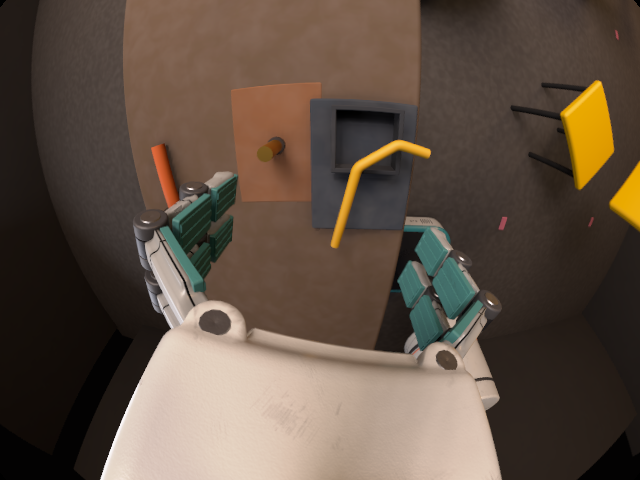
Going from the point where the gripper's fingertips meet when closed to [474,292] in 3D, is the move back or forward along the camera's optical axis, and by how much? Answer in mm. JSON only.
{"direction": "back", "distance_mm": 58}

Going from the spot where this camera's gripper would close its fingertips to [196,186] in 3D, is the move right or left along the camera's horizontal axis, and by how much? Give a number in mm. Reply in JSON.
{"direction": "left", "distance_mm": 64}

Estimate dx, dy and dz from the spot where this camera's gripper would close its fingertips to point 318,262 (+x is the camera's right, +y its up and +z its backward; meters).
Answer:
(-0.008, -0.054, -0.369)

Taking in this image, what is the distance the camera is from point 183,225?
0.081m

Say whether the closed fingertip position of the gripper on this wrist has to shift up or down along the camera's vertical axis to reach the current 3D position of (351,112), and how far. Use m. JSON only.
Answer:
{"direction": "up", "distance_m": 0.201}

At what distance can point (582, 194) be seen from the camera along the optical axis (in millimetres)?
1103

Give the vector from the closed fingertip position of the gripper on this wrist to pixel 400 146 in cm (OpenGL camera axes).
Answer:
(11.0, 12.9, -16.0)

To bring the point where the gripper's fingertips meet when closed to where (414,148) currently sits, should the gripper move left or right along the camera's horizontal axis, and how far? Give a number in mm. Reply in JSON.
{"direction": "right", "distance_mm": 132}

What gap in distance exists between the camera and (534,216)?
126.6 centimetres

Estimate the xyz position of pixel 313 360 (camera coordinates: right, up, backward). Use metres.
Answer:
(-0.001, -0.026, -0.047)

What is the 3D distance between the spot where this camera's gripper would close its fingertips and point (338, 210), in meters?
0.294

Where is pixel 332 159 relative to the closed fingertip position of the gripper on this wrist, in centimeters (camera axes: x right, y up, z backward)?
(1.5, 12.0, -20.6)

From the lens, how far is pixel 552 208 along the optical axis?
121.2 cm

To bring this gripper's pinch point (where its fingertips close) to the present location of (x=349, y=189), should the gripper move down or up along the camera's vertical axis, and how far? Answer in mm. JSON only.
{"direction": "up", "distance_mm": 72}

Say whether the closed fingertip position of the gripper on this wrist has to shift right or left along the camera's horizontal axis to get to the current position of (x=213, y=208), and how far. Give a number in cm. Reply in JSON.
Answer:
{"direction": "left", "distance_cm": 5.9}

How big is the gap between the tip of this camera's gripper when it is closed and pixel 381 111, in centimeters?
26.2

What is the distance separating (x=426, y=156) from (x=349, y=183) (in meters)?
0.125

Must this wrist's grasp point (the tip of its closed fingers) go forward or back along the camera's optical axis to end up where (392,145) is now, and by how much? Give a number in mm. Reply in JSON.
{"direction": "forward", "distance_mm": 161}

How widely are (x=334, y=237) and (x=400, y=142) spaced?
19.3cm
